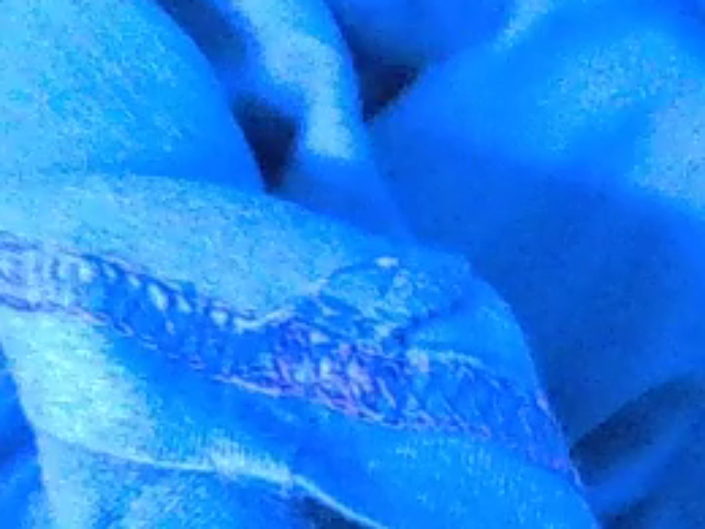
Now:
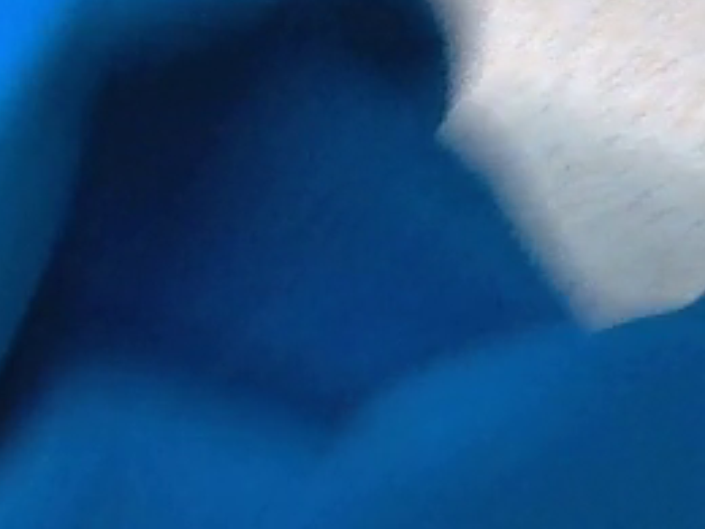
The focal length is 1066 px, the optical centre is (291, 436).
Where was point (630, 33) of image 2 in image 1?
out of view
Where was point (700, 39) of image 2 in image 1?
out of view
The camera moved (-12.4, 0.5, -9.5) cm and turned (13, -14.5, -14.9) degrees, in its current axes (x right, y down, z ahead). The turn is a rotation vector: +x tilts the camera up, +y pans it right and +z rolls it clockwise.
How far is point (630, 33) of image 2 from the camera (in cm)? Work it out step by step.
Match in image 1: out of view, so can't triangulate
Depth ~ 46.6 cm
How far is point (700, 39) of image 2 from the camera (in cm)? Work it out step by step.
Match in image 1: out of view, so can't triangulate
Depth ~ 45.2 cm
